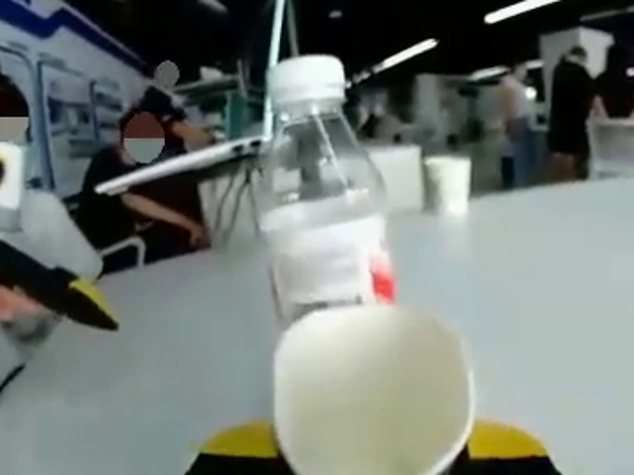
**Estimate the camera's range to the point at column 358, row 89.**
450 cm

**What distance separates the point at column 491, row 442 from the camera?**
8 cm

**quick check: the point at column 576, row 415 or the point at column 91, row 87 closer to cam?**
the point at column 576, row 415

**What's the distance to the point at column 204, row 302 from the camera position?**
38 cm

**How far is the point at column 390, row 110 from where the picture was taken?**
450 cm

